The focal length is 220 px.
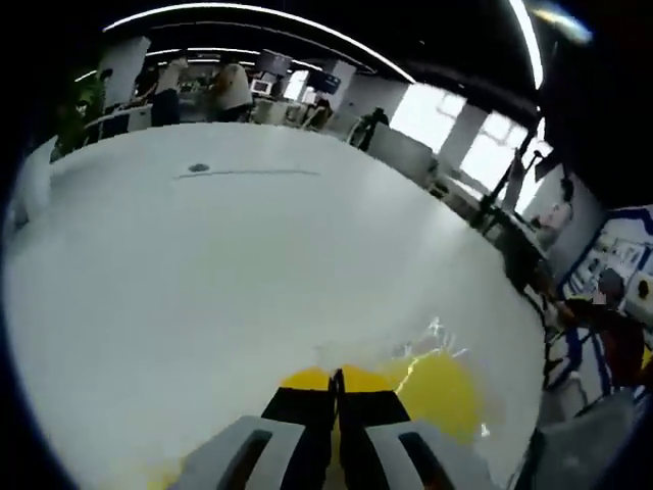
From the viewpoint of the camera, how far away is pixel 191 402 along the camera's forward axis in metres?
0.087

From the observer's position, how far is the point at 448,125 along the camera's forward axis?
3494 mm

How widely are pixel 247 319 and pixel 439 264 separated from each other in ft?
0.862

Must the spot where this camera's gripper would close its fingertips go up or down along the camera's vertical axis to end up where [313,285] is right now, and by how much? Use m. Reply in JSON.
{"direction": "up", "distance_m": 0.034}

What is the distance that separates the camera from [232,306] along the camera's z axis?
14.7cm

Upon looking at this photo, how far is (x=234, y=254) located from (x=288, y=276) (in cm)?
5.6

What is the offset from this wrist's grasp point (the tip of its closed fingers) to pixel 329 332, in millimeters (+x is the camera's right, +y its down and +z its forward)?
(-4, -1, 34)

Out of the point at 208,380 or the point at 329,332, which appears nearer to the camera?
the point at 208,380

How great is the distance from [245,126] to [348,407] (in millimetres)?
961

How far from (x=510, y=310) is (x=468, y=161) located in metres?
4.593

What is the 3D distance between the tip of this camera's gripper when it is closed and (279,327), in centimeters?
4.7

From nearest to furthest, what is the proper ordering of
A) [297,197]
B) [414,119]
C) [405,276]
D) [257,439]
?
1. [257,439]
2. [405,276]
3. [297,197]
4. [414,119]

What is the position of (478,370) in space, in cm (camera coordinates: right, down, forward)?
(14.0, 10.3, 16.5)

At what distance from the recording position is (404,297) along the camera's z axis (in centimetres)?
21.5

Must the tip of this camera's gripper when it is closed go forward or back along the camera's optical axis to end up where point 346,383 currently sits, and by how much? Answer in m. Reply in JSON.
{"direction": "back", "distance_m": 0.037}

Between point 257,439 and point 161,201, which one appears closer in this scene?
point 257,439

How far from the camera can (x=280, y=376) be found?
0.122 meters

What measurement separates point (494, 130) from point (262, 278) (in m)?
4.995

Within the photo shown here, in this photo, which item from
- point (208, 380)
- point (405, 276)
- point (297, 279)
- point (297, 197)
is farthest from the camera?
point (297, 197)

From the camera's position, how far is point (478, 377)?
15.8cm

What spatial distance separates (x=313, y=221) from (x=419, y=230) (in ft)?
0.658

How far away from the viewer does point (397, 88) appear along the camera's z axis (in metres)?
3.910

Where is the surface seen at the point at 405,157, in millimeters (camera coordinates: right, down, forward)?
(444, -716, 1242)

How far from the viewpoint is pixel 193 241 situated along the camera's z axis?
17.9 centimetres

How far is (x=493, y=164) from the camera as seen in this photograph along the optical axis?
3.113 meters

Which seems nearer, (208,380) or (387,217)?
(208,380)

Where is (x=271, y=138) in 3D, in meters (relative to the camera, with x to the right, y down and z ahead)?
(-0.212, -0.414, 0.584)
